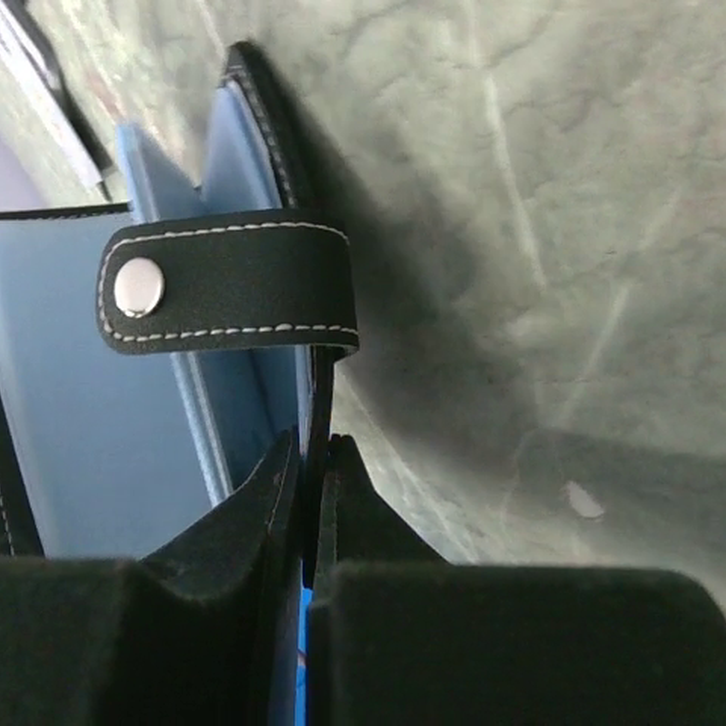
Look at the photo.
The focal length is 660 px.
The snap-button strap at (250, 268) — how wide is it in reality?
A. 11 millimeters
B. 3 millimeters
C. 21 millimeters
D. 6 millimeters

C. 21 millimeters

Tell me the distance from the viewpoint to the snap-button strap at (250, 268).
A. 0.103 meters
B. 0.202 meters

A. 0.103 meters

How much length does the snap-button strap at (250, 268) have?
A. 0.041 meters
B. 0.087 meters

A. 0.041 meters

